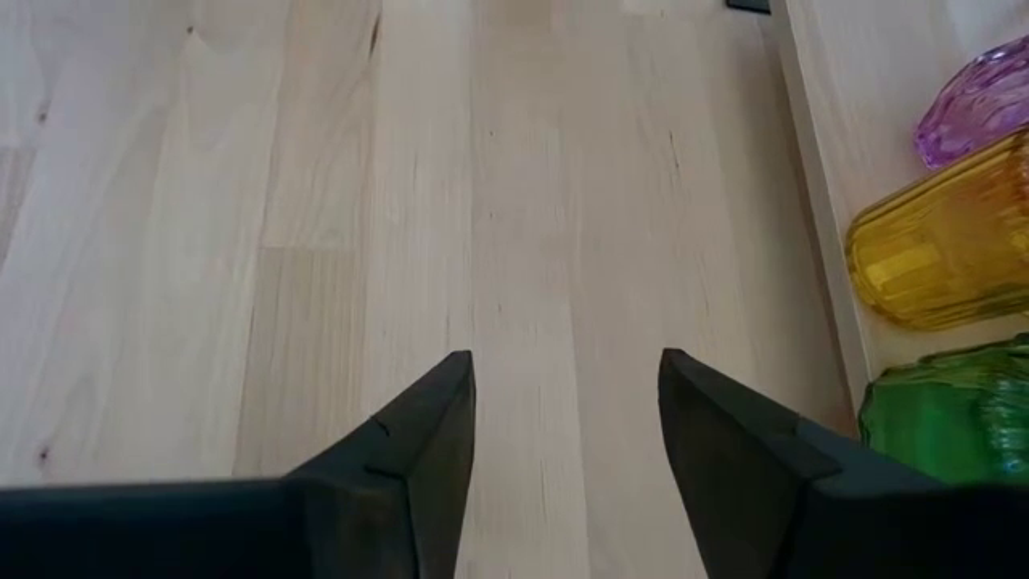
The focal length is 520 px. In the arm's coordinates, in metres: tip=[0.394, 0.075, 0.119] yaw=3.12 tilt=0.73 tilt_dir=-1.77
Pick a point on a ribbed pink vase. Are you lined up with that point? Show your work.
Ribbed pink vase: pixel (981, 106)
Spot straight below the gripper: (495, 433)
Offset right in the image ≈ 0.205 m
Offset up in the image ≈ 0.134 m
Image right, in the arm's axes = (cos(yaw), sin(yaw)) = (cos(3.12), sin(3.12)) = (-1.000, 0.022)
Image up, in the arm's axes = (-sin(yaw), cos(yaw)) = (-0.022, -1.000)
Move = offset right * image right + offset up * image up = 0.205 * (-1.000, 0.022) + 0.134 * (-0.022, -1.000) = (-0.208, -0.129) m
New position = tip + move = (0.394, 0.075) + (-0.208, -0.129) = (0.186, -0.054) m
Length of the move = sqrt((-0.208)^2 + (-0.129)^2) = 0.245 m
Lined up (within 0.02 m)? 0.245 >= 0.02, so no
